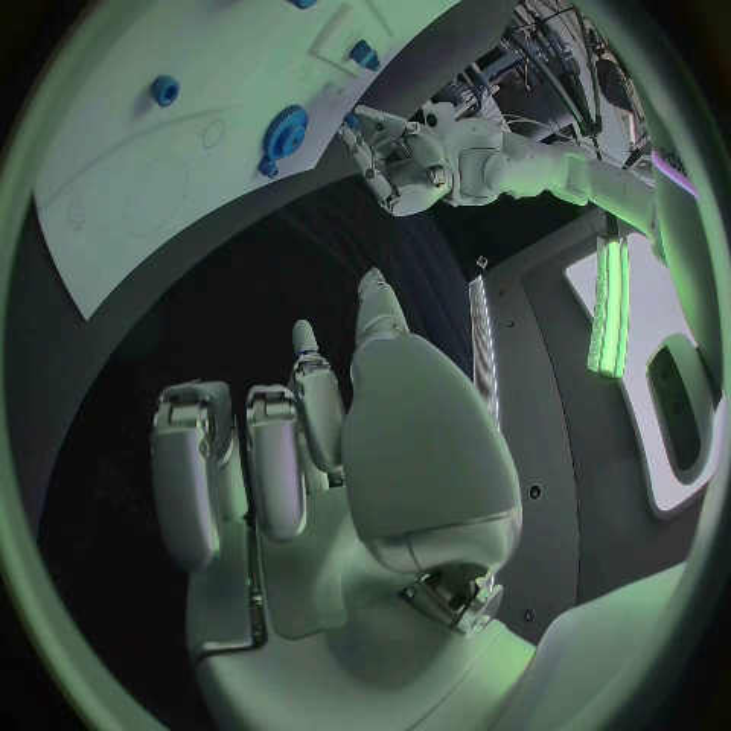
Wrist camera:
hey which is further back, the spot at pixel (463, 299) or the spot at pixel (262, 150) Farther: the spot at pixel (463, 299)
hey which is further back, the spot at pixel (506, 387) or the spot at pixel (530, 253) Farther: the spot at pixel (530, 253)
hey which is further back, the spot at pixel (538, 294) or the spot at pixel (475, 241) Farther: the spot at pixel (475, 241)
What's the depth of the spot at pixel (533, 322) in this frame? That's 1.65 m.
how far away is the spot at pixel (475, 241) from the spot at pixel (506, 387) Estimated: 1.63 m.
